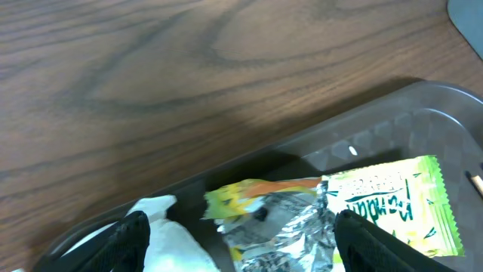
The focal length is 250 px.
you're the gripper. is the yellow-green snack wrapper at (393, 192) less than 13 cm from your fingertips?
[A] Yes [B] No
[A] Yes
